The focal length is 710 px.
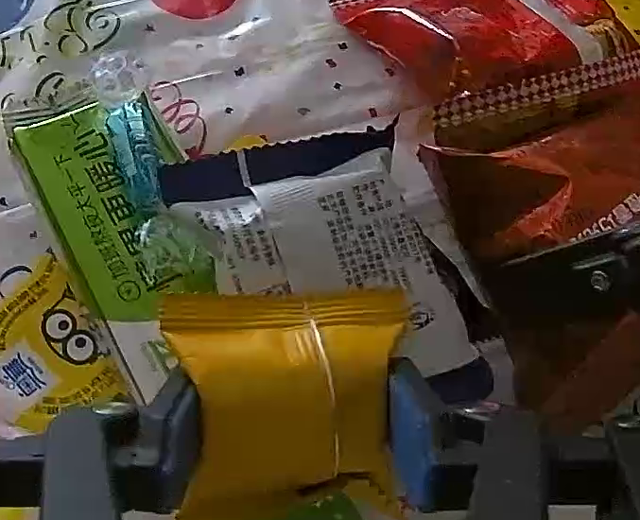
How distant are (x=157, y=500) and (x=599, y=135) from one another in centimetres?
16.8

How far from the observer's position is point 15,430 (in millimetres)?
191

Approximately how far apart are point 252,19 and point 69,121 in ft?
0.342

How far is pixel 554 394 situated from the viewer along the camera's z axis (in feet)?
0.588

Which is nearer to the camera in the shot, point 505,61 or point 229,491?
point 229,491

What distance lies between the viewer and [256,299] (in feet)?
0.505

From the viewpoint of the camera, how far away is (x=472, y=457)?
0.102m

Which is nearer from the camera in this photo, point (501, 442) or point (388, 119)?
point (501, 442)

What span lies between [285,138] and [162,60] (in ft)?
0.201

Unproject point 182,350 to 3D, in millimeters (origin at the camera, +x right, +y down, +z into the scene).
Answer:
(-27, 18, 140)

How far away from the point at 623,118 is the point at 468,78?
53mm

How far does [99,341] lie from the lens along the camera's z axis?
0.201 meters

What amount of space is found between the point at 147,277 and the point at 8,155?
9.6cm

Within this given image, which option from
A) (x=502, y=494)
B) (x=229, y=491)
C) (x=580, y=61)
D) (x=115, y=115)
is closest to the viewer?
(x=502, y=494)

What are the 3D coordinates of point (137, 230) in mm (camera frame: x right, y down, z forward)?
(-49, -8, 187)

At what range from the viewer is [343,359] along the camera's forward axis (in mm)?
145

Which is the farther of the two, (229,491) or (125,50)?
(125,50)

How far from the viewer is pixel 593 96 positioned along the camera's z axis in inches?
8.63

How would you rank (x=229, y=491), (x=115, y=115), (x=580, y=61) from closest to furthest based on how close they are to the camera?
(x=229, y=491) → (x=115, y=115) → (x=580, y=61)

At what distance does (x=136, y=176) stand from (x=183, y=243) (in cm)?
2.8

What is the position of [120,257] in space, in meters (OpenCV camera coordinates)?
(-0.053, 0.000, 0.185)

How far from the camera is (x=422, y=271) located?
0.180m

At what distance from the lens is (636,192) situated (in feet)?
0.605
